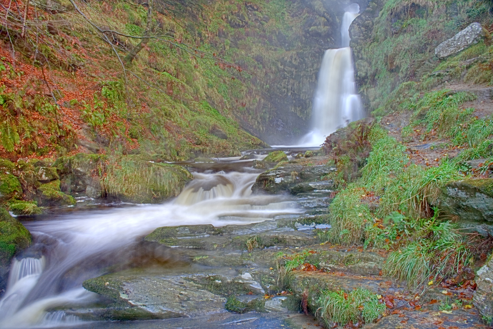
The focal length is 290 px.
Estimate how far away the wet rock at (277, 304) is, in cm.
348.8
